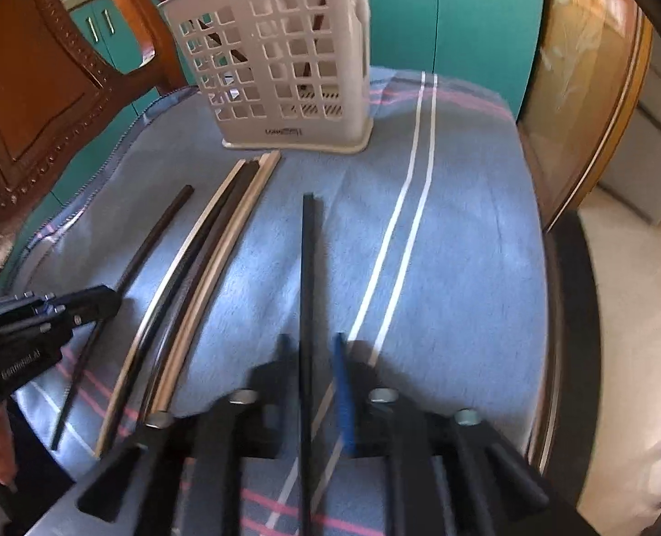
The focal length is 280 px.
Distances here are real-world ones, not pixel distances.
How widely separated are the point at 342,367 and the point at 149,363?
4.39 inches

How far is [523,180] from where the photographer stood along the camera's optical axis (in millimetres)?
159

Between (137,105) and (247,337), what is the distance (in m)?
0.901

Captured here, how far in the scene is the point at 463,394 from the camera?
102mm

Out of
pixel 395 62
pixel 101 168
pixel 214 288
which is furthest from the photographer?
pixel 395 62

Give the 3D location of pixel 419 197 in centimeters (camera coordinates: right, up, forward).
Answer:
(5.6, 4.5, 16.7)

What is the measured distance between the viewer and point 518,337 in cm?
10.9

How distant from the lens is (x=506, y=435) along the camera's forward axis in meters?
0.086

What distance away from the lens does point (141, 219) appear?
0.616 feet

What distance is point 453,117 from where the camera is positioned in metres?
0.202

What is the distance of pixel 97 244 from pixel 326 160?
0.201 m

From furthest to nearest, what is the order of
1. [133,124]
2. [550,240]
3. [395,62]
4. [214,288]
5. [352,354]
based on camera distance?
[395,62], [550,240], [133,124], [214,288], [352,354]

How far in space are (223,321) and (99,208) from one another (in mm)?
186

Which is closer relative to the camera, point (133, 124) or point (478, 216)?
point (478, 216)

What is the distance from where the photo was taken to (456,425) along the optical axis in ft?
0.218

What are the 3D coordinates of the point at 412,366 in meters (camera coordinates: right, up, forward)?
(0.037, -0.043, 0.115)

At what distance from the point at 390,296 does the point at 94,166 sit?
2.804 feet

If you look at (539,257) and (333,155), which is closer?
(539,257)

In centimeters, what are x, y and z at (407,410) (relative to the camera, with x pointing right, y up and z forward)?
(2.3, -4.2, 7.3)

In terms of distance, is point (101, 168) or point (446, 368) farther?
point (101, 168)

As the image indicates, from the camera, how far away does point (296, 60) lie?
0.144 meters

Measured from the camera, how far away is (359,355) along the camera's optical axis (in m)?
0.122

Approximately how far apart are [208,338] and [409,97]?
26.1cm
